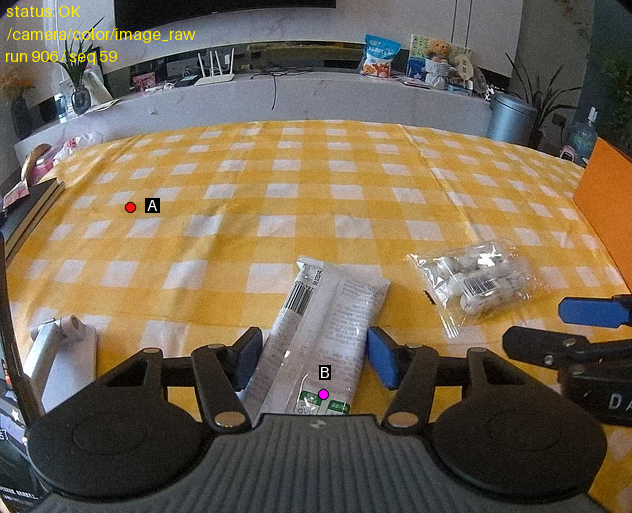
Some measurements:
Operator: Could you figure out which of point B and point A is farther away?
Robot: Point A.
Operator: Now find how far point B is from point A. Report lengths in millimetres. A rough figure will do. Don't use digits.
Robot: Two hundred sixty-four millimetres.
